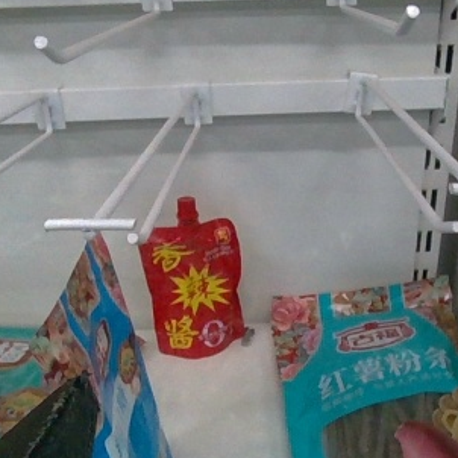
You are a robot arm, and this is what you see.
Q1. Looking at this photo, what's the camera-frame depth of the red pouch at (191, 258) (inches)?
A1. approx. 23.6 inches

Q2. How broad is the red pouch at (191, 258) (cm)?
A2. approx. 9.3 centimeters

